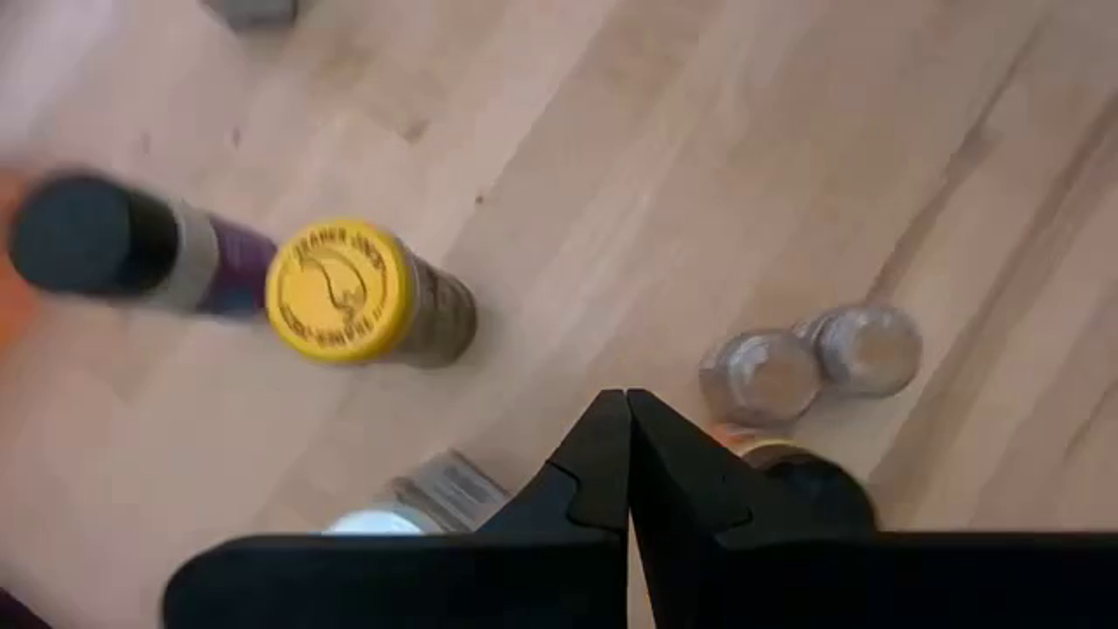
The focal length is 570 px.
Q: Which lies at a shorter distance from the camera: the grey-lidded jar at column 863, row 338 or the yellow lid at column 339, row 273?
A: Weighing the grey-lidded jar at column 863, row 338 against the yellow lid at column 339, row 273 for camera distance, the nearer is the yellow lid.
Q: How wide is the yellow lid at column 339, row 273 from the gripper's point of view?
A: Width-wise, the yellow lid at column 339, row 273 comes in at 0.05 metres.
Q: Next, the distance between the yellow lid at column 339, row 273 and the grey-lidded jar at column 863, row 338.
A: Measured in 3D, the distance from the yellow lid at column 339, row 273 to the grey-lidded jar at column 863, row 338 is 0.20 metres.
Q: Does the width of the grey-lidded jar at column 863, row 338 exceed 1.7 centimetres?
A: Yes
